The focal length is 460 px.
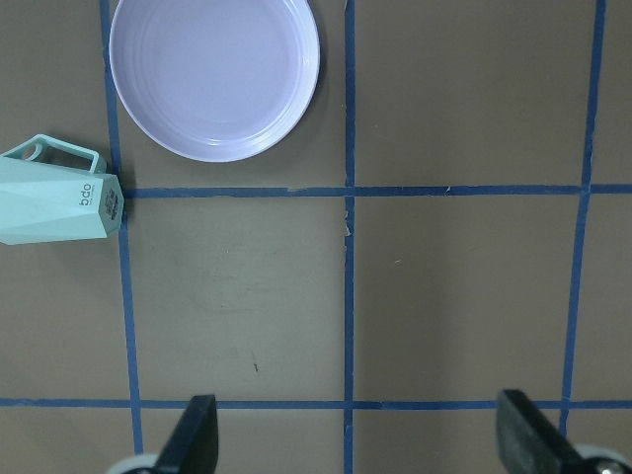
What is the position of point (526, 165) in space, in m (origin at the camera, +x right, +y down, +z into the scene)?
(0.209, -0.073, 0.476)

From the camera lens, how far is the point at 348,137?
0.472m

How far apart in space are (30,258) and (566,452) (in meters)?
0.553

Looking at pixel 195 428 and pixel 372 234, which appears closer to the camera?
pixel 195 428

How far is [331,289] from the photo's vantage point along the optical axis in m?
0.506

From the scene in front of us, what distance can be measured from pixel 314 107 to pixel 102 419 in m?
0.439

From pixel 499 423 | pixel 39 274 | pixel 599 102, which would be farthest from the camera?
pixel 39 274

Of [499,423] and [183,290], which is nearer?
[499,423]

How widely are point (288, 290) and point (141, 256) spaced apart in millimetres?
165

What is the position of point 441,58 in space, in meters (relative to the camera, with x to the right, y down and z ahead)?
(0.116, -0.175, 0.454)

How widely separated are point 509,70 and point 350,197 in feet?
0.656

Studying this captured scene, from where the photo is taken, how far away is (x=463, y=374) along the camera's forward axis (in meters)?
0.527

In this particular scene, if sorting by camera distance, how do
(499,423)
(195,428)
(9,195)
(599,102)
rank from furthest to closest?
(599,102), (9,195), (499,423), (195,428)

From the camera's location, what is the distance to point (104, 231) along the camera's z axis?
44.6cm

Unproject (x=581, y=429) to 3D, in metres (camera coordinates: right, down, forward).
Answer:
(0.299, 0.225, 0.536)

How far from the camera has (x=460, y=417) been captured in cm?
53.6

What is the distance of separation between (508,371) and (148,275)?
0.418 meters

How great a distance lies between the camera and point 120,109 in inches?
18.55

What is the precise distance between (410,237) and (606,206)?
20.8 cm

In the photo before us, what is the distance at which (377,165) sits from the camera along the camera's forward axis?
0.478 m

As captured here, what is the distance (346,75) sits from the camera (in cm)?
45.9

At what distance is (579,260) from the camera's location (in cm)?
49.7

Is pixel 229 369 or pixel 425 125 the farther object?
pixel 229 369
